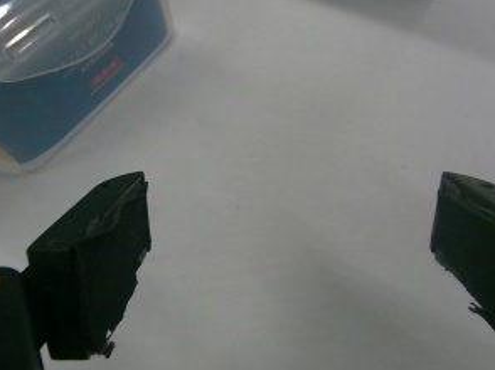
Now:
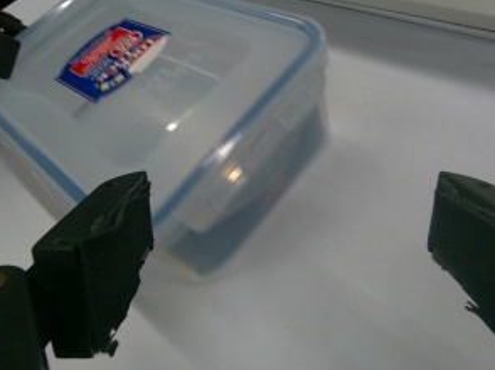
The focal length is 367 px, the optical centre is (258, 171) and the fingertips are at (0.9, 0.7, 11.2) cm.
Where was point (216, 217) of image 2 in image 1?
[20, 68]
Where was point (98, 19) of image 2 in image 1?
out of view
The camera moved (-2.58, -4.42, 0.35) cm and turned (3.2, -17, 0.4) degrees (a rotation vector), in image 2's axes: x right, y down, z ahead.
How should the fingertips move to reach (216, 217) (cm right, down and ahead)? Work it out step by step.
Match in image 1: (20, 68)
Lens distortion: small
Without the rotation = (20, 68) rotated by (-3.2, 17, -0.4) degrees = (154, 103)
Shift in y = 103 - 217 = -114 px
Pixels from centre = 103 - 171 = -68 px
Depth = (focal length * move down - pixels from centre * move ahead) / shift = (367 * (-4.42) - (-68) * 0.35) / (-114) = (-1622.14 - (-23.8)) / (-114) = -1598.34 / (-114) = 14.0 cm
Right of the camera = (x - centre x) * depth / focal length = (216 - 258) * 14.0 / 367 = -1.6 cm
Down from the camera = (y - centre y) * depth / focal length = (217 - 171) * 14.0 / 367 = 1.8 cm
Offset = (right, down, depth) - fingertips = (-1.6, 1.8, 14.0) - (0.9, 0.7, 11.2) = (-2.5, 1.1, 2.8) cm
Would the fingertips close on that exact spot? no
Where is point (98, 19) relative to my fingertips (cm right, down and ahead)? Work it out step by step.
Match in image 1: out of view, so can't triangulate
Estimated depth ~ 21.0 cm
Right of the camera = (x - centre x) * depth / focal length = (98 - 258) * 21.0 / 367 = -9.2 cm
Down from the camera = (y - centre y) * depth / focal length = (19 - 171) * 21.0 / 367 = -8.7 cm
Offset = (right, down, depth) - fingertips = (-9.2, -8.7, 21.0) - (0.9, 0.7, 11.2) = (-10.1, -9.4, 9.8) cm
Would the fingertips close on that exact spot? no
